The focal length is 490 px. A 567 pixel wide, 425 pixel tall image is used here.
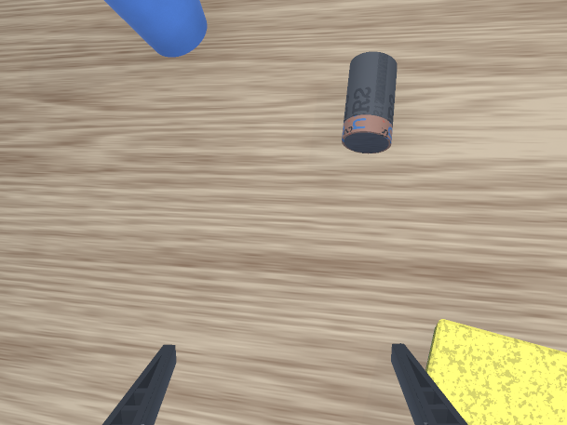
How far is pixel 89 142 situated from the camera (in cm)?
39.8

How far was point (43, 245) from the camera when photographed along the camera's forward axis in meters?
0.375

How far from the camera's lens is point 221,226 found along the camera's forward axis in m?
0.346

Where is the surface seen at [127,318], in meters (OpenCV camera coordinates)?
(-0.109, 0.074, 0.339)

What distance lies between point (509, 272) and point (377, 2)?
0.747 feet

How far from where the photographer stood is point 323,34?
0.382 metres

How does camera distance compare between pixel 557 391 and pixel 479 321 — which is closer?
pixel 557 391

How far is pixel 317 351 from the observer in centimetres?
30.3

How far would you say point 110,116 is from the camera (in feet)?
1.321

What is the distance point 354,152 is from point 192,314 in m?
0.158

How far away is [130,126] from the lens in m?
0.394

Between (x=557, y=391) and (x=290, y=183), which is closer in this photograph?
(x=557, y=391)

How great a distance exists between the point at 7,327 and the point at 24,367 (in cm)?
3.5

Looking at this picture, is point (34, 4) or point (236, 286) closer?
point (236, 286)

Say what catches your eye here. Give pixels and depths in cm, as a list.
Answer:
- sponge (503, 380): 24.6 cm
- cup (159, 14): 35.4 cm
- battery (370, 103): 31.5 cm

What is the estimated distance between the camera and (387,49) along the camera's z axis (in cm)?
36.4

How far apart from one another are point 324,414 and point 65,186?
26.4cm

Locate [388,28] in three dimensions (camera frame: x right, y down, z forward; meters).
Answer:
(0.080, -0.141, 0.370)
